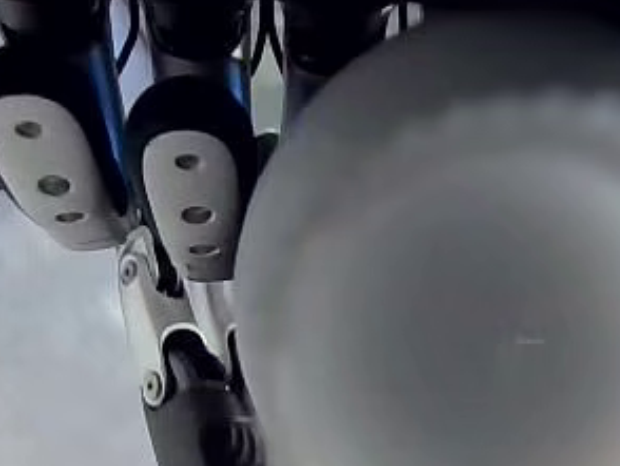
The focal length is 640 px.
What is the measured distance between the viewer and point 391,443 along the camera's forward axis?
0.231 ft

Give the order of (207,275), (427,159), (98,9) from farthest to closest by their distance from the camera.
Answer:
(207,275), (98,9), (427,159)

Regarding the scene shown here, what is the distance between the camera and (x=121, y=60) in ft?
0.562

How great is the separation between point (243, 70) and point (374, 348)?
5.2 centimetres

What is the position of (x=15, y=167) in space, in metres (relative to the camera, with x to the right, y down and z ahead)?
(-0.044, -0.010, 0.100)

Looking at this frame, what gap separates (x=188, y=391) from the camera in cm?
13.5

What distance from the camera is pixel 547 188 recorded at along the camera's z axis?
0.197ft

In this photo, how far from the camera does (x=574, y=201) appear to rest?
0.060m

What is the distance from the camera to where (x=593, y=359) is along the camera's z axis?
65mm

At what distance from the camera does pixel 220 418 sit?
0.130 metres

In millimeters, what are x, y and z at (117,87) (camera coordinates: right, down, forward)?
(-30, -22, 102)

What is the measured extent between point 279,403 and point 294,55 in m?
0.047

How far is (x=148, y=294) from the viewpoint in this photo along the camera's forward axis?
142 millimetres

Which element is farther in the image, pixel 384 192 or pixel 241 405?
pixel 241 405

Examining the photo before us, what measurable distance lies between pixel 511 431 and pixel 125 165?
0.071 metres

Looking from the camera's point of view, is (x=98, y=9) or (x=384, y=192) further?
(x=98, y=9)

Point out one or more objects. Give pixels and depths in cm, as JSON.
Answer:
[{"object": "white cap", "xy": [526, 332], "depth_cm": 6.4}]

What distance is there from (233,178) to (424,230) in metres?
0.042
